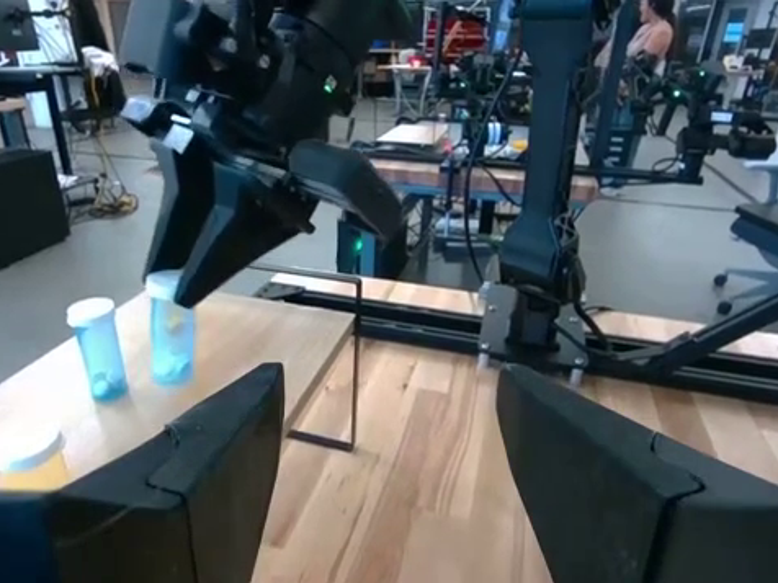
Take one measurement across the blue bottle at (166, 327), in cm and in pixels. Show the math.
Real span ≈ 2.5 cm
Endpoints: (150, 329), (194, 326)
Span in pixels = sqrt((194 - 150)^2 + (329 - 326)^2) = 44 px
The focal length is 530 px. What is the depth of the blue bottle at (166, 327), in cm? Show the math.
Distance = focal length * real span / span in pixels = 530 * 2.5 / 44 = 30.1 cm
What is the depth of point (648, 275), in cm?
281.0
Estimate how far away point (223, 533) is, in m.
0.070
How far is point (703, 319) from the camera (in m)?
2.339
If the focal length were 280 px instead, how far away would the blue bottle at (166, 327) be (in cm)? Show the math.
Distance = focal length * real span / span in pixels = 280 * 2.5 / 44 = 15.9 cm
